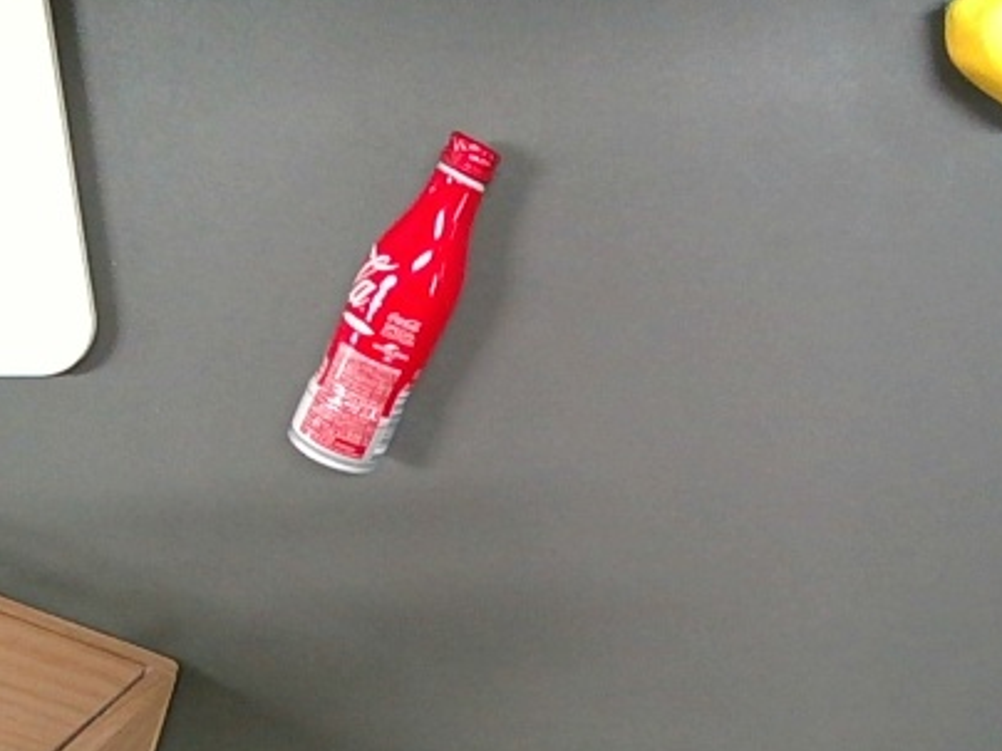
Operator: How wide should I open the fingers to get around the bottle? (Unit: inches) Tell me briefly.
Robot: Probably around 1.9 inches.
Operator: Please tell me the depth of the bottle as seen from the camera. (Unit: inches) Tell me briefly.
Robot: Close to 19.2 inches.
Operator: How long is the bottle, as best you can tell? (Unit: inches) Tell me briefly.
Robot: 7.4 inches.
